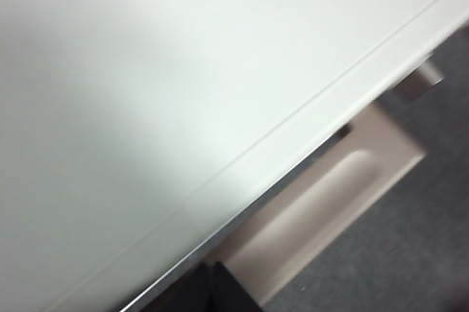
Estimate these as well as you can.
| claw tip to the handle at pixel (330, 208) distance (metres) | 0.045 |
